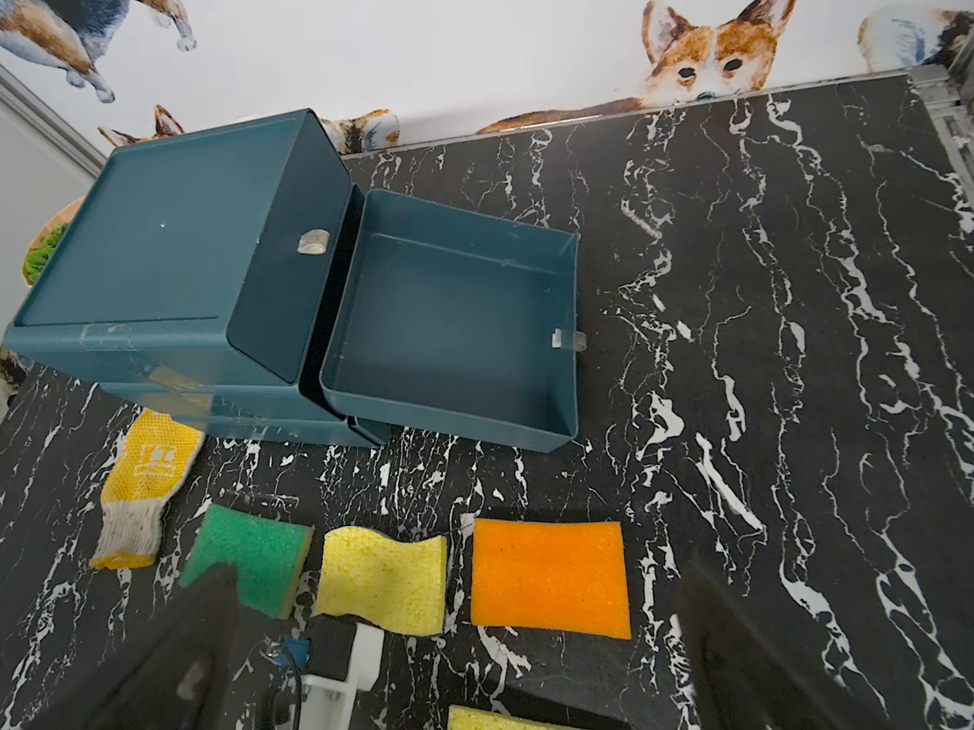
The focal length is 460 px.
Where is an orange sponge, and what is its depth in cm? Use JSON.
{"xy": [550, 570], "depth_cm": 34.9}
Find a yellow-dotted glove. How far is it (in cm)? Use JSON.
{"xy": [154, 461], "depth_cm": 51.2}
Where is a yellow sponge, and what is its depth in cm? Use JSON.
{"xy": [384, 579], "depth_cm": 37.9}
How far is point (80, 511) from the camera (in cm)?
53.1
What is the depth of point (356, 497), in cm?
44.3
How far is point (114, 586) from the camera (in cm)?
47.5
